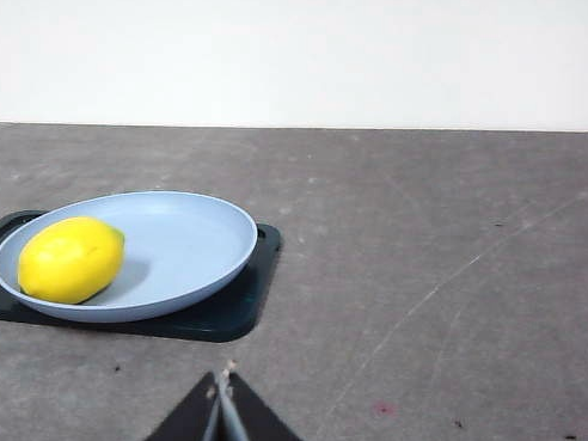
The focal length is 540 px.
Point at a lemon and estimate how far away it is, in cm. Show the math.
Position in the image: (74, 256)
Edge pixels: (19, 259), (122, 259)
Apparent span = 122 - 19 = 103 px
True span ≈ 6.7 cm
Distance from the camera = focal length × true span / apparent span = 540 × 6.7 / 103 = 35.1 cm
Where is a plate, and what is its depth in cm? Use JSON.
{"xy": [191, 242], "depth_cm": 45.0}
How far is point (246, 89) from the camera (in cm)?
74.2
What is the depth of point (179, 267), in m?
0.42
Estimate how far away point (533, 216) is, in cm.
47.9
